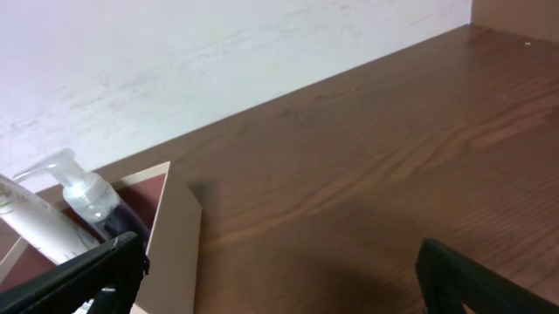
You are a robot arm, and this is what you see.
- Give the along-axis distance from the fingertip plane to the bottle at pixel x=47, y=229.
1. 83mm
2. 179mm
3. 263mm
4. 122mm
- 2
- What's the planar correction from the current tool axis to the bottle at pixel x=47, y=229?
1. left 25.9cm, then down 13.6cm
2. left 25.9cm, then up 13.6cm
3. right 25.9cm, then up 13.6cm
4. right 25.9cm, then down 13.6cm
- 1
